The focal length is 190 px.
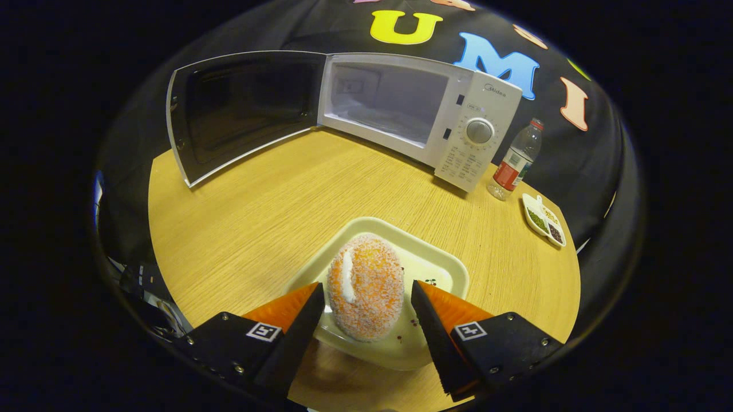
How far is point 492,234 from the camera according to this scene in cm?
23.8

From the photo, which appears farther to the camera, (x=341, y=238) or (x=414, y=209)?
(x=414, y=209)

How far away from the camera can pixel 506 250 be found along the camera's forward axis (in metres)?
0.21

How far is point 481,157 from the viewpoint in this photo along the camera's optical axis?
0.776ft

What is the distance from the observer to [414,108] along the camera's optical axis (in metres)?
0.30

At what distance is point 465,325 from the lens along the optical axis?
67mm

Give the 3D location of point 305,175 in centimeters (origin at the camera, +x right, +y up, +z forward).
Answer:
(-9.5, 6.1, 26.9)

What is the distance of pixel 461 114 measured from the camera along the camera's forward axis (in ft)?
0.69

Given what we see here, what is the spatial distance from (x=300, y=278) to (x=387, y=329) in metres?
0.09

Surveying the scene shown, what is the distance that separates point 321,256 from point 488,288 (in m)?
0.20

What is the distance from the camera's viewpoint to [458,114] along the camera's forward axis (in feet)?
0.77

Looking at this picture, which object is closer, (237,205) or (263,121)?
(237,205)

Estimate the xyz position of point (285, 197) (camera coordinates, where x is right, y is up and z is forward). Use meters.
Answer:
(-0.109, 0.020, 0.227)

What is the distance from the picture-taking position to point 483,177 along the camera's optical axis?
1.280 feet

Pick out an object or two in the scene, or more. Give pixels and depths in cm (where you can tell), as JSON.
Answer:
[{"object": "pale tray", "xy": [441, 269], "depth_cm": 18.6}, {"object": "orange sugared doughnut", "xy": [366, 269]}, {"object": "white microwave", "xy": [475, 131], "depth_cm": 21.3}, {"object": "water bottle", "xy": [515, 160]}, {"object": "small divided dish", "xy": [544, 221]}]

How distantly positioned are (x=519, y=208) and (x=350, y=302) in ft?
1.40
